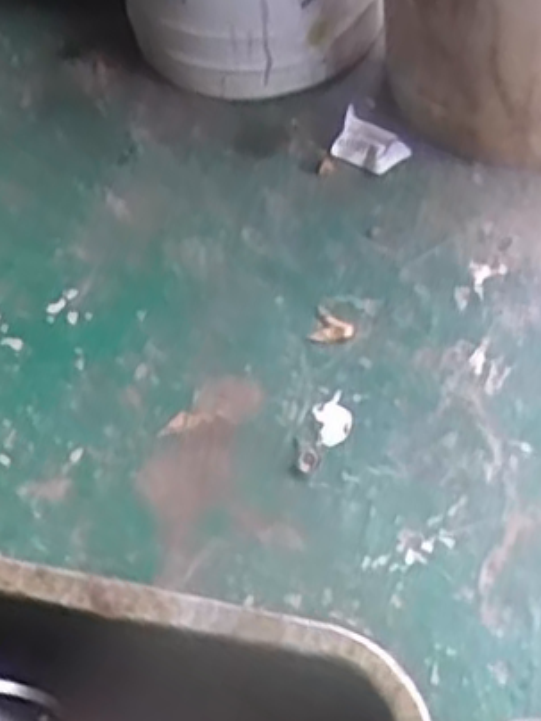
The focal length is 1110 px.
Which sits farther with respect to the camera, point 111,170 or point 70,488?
point 111,170

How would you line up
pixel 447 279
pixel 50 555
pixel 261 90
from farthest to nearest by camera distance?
1. pixel 261 90
2. pixel 447 279
3. pixel 50 555

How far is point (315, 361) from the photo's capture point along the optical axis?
35.08 inches

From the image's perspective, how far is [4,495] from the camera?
2.729ft

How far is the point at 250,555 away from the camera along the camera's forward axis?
78.8 cm

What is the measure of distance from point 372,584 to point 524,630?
101mm

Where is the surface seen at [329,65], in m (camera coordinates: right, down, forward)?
(0.057, -0.281, 1.043)

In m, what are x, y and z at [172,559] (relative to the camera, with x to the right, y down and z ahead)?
(-0.069, 0.137, 0.796)

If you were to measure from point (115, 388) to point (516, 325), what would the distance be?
322 millimetres

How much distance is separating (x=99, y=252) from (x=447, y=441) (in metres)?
0.337

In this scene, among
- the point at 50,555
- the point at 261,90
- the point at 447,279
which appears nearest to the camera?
the point at 50,555

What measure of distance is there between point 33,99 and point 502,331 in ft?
1.665

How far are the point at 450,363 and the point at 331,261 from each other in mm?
138

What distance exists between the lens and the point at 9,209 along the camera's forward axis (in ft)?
3.248

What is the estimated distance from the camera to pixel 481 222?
0.964m

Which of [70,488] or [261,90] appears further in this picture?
[261,90]

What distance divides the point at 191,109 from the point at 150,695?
0.549 metres

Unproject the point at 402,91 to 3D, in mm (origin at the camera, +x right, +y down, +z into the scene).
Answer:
(120, -243, 996)

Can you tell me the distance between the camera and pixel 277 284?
3.072ft

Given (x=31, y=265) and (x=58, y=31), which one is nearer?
(x=31, y=265)

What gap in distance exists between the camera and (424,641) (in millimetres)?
758

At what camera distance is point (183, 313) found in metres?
0.925

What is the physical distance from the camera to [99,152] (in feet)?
3.360
